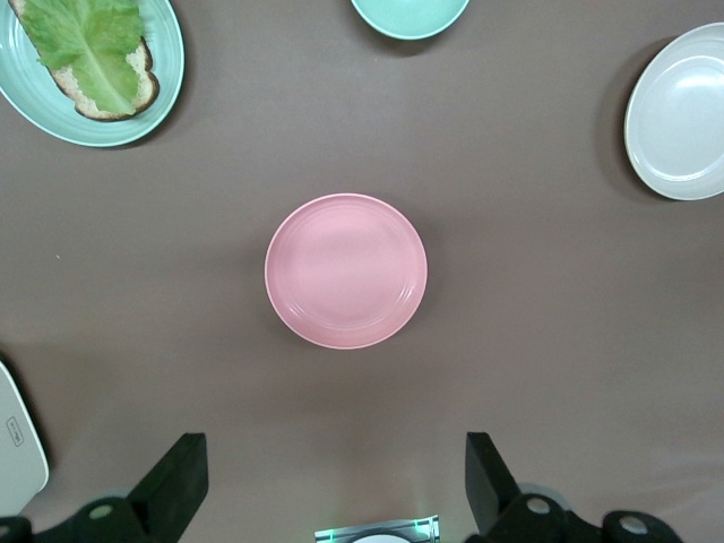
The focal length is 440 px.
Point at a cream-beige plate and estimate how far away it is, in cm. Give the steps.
Position in the image: (681, 113)
Opposite edges: (673, 41), (673, 198)
Span in the image = 198 - 41 = 157 px
True span ~ 17.9 cm
Distance from the camera = focal length * true span / span in the image = 440 * 17.9 / 157 = 50.2 cm
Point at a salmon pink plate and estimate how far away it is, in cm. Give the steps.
Position in the image: (347, 270)
Opposite edges: (265, 271), (427, 271)
Span in the image = 427 - 265 = 162 px
True span ~ 19.8 cm
Distance from the camera = focal length * true span / span in the image = 440 * 19.8 / 162 = 53.8 cm
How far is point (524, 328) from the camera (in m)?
0.598
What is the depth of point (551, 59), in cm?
50.3
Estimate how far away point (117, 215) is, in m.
0.518
